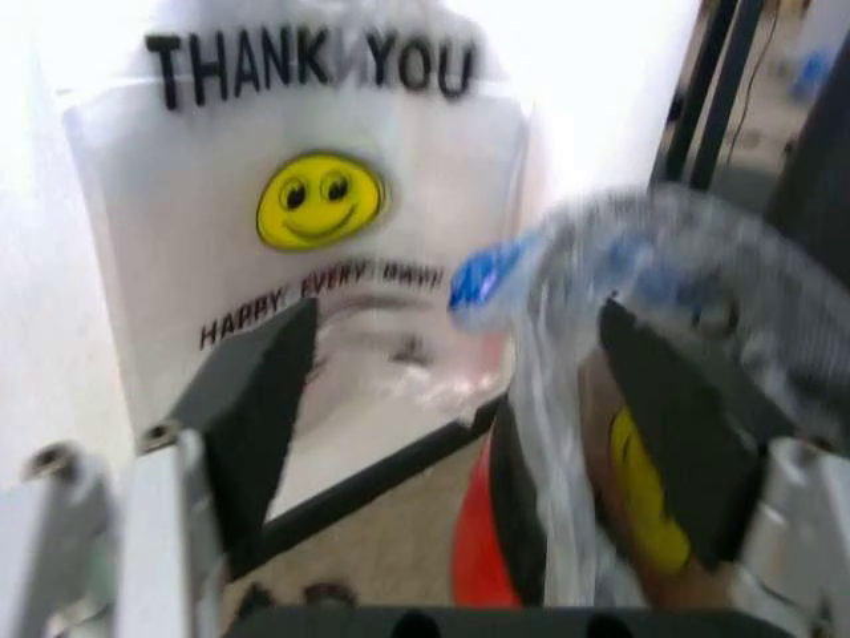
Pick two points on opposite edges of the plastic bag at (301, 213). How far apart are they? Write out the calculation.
True size ≈ 29.0 cm
Endpoints: (92, 213), (513, 213)
Apparent size = 513 − 92 = 421 px
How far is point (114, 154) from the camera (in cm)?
21.9
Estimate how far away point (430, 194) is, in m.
0.365
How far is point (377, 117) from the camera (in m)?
0.337
